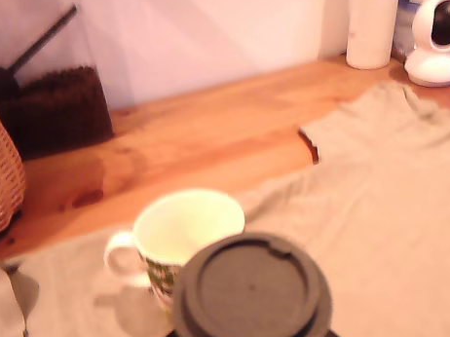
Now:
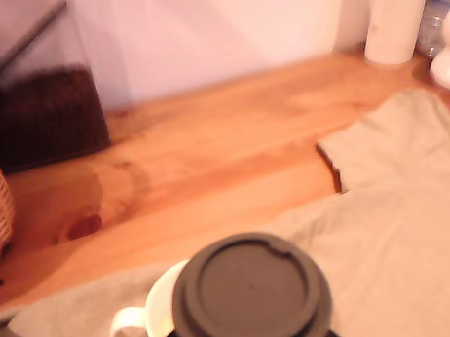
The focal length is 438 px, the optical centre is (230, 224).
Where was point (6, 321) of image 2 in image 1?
[16, 266]
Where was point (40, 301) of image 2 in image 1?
[46, 249]
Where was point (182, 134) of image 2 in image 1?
[178, 126]
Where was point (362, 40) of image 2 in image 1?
[344, 48]
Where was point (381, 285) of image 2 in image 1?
[349, 232]
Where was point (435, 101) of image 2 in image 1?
[406, 90]
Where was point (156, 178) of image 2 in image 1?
[153, 159]
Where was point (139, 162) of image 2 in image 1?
[139, 148]
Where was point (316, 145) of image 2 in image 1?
[297, 129]
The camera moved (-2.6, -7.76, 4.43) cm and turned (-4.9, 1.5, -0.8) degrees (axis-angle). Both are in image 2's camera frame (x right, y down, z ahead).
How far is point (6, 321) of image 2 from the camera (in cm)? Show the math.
In image 1: (16, 266)
Lens distortion: small
Corrected for the turn = (16, 266) rotated by (4.9, -1.5, 0.8) degrees = (2, 226)
Disparity in y = 226 - 321 = -95 px
Pixels from centre = 226 - 224 = 2 px
Depth = (focal length · move down - pixels from centre · move ahead) / disparity = (438 · (-7.76) - 2 · 4.43) / (-95) = (-3398.88 - 8.86) / (-95) = -3407.74 / (-95) = 35.9 cm
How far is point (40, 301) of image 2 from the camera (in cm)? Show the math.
In image 1: (46, 249)
Lens distortion: small
Corrected for the turn = (46, 249) rotated by (4.9, -1.5, 0.8) degrees = (32, 209)
Disparity in y = 209 - 301 = -92 px
Pixels from centre = 209 - 224 = -15 px
Depth = (focal length · move down - pixels from centre · move ahead) / disparity = (438 · (-7.76) - (-15) · 4.43) / (-92) = (-3398.88 - (-66.45)) / (-92) = -3332.43 / (-92) = 36.2 cm
